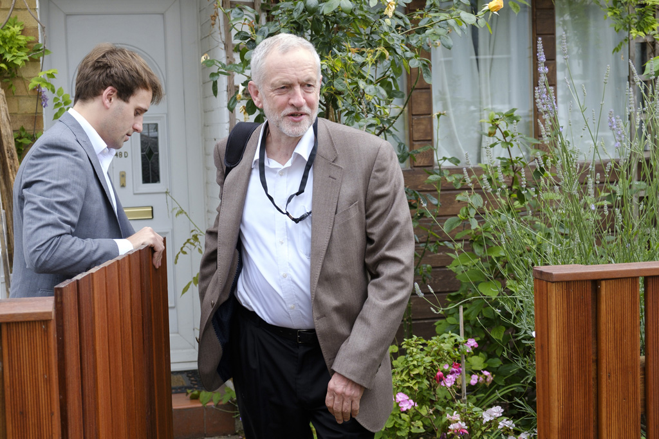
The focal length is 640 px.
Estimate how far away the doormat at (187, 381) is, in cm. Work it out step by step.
Edge pixels: (171, 383), (202, 383)
Physical size ~ 20.1 cm
Apparent size = 202 - 171 = 31 px
Depth = focal length * physical size / apparent size = 640 * 20.1 / 31 = 415.0 cm
